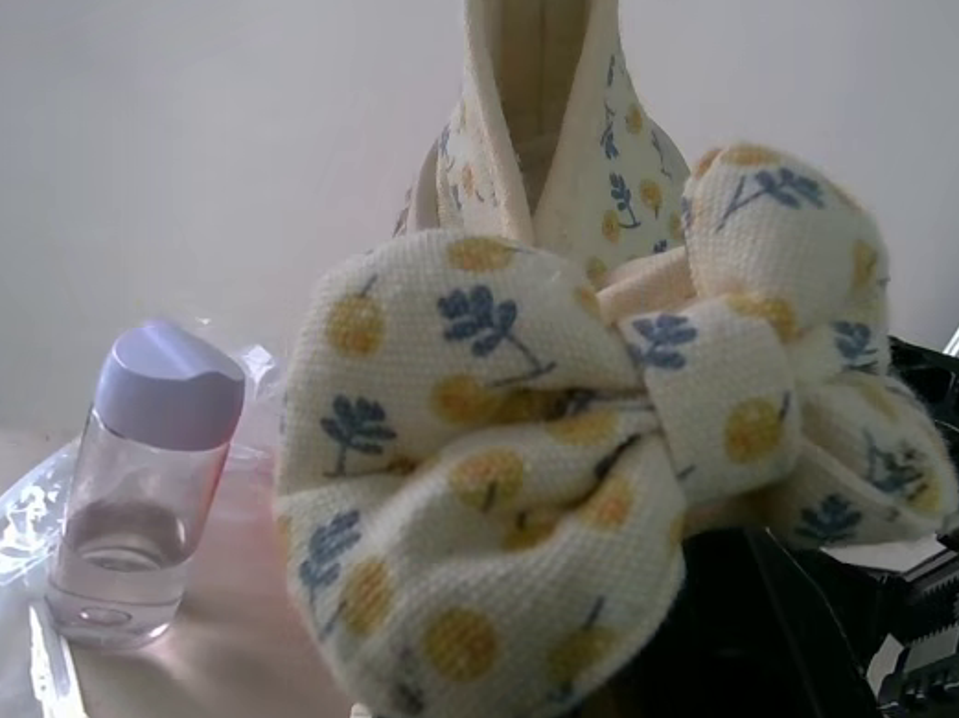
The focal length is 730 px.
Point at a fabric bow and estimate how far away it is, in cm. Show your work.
Location: (512, 435)
Opposite edges: (287, 539), (886, 349)
Size in the image = √((886 − 287)² + (539 − 349)²) = 628 px
Real size ≈ 5.4 cm
Distance from the camera = focal length × real size / size in the image = 730 × 5.4 / 628 = 6.3 cm
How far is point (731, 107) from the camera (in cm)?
63.0
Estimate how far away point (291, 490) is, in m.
0.06
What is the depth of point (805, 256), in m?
0.06
